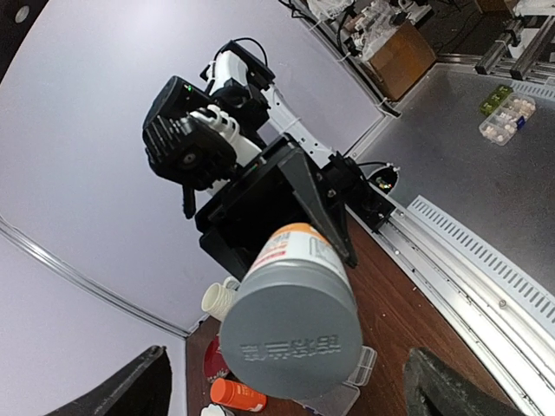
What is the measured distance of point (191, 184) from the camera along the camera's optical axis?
0.171 meters

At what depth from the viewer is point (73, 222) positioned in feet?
2.368

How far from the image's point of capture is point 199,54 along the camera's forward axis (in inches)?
24.45

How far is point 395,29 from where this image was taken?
67.6 centimetres

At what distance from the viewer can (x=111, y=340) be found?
0.733m

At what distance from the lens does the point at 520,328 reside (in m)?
0.274

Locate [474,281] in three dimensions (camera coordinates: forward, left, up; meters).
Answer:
(0.364, -0.280, -0.095)

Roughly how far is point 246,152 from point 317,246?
10.3 cm

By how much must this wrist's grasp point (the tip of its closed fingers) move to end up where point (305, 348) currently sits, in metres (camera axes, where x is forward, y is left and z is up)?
(0.000, -0.006, 0.008)

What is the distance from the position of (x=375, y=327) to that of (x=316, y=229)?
362mm

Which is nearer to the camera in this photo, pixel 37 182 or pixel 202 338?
pixel 37 182

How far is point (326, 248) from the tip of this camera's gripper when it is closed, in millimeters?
65

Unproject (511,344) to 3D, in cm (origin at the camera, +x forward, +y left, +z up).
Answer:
(27.3, -28.9, -16.3)

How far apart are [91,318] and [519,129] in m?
1.195

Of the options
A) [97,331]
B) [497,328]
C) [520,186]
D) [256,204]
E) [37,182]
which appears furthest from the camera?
[97,331]

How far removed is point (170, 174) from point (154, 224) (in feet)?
2.337

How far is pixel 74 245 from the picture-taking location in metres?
0.753

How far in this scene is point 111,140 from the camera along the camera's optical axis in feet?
2.160

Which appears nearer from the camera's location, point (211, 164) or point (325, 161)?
point (211, 164)

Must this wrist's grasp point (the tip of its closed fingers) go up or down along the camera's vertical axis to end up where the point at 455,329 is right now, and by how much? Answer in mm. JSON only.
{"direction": "down", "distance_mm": 109}

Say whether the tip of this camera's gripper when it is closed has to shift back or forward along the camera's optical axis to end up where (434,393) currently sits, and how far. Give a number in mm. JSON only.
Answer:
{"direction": "back", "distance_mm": 22}

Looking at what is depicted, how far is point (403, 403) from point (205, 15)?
2.876 feet

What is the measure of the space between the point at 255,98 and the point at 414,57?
2.199 ft

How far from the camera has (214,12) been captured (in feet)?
1.902

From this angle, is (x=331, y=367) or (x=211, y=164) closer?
(x=331, y=367)

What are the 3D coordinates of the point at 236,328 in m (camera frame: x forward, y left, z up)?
(0.094, 0.017, -0.038)

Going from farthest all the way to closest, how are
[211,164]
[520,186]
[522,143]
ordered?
[522,143] → [520,186] → [211,164]
